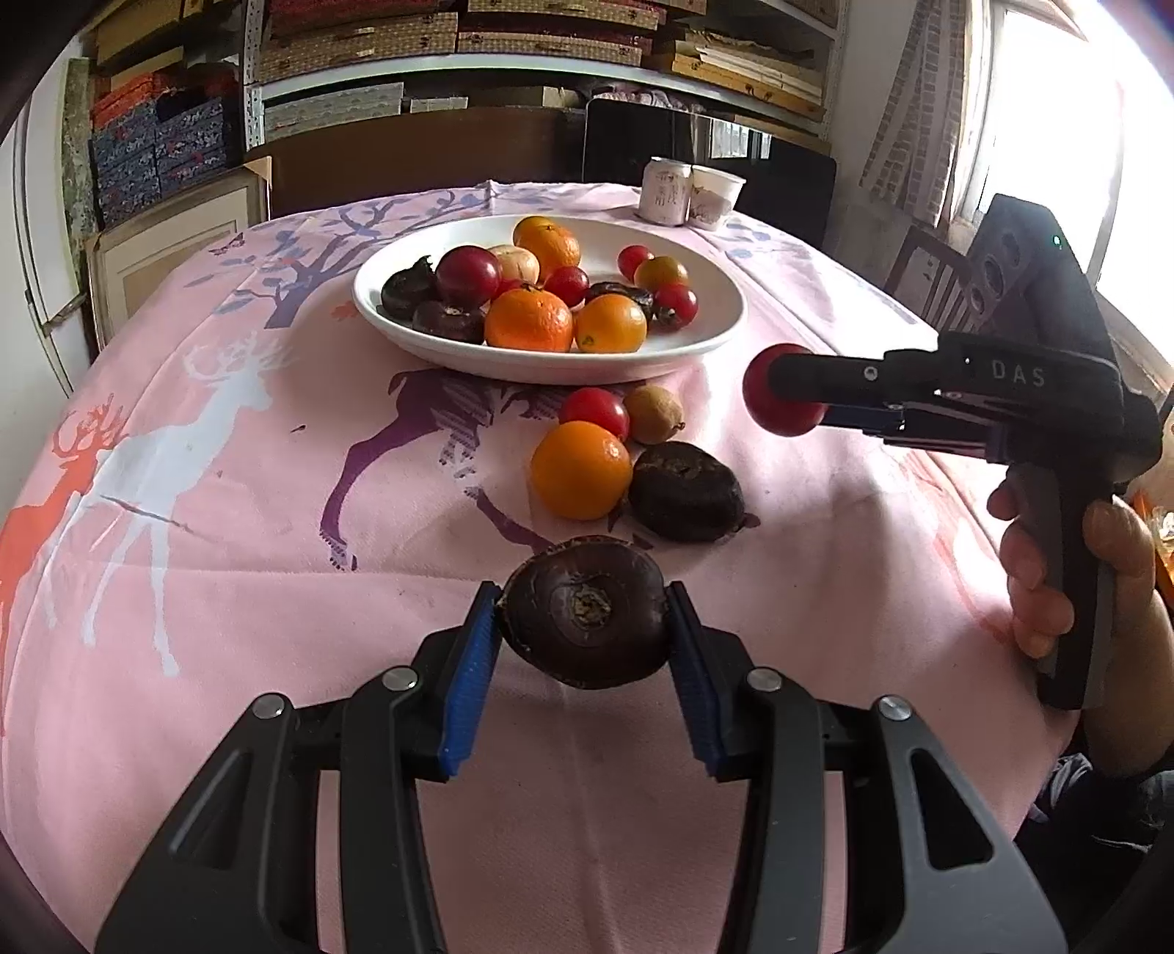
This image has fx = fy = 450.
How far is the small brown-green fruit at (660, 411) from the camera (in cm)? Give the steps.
Real size: about 2.5 cm
Opposite edges: (629, 419), (682, 407)
Size in pixels = sqrt((682 - 629)^2 + (419 - 407)^2) = 54 px
Depth = focal length * real size / size in pixels = 450 * 2.5 / 54 = 20.8 cm
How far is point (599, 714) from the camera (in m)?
0.121
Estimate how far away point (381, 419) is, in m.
0.201
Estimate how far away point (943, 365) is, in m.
0.103
